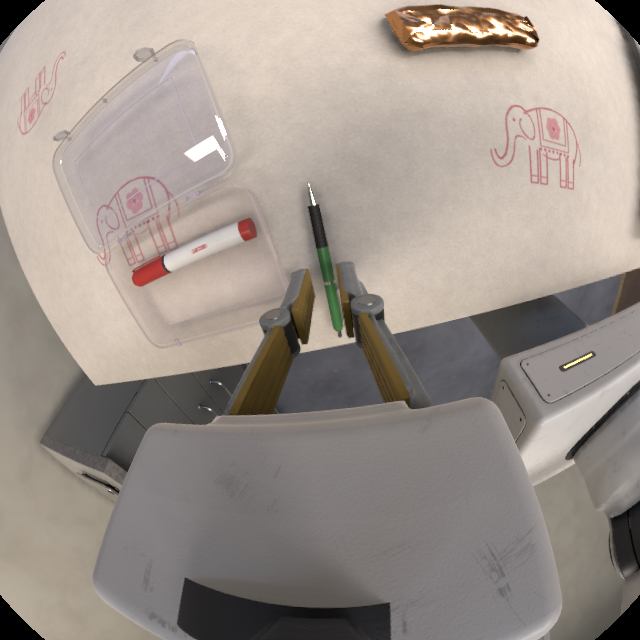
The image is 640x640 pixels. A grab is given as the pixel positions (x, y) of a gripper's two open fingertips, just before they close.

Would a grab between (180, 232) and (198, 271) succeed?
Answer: Yes

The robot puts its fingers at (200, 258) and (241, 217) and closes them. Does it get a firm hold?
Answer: No

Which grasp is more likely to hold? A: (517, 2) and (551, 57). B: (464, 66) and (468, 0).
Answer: B

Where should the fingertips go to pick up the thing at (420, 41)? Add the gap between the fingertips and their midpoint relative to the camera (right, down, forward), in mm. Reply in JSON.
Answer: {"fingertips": [[450, 3], [484, 60]], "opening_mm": 62, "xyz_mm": [117, -229, 77]}

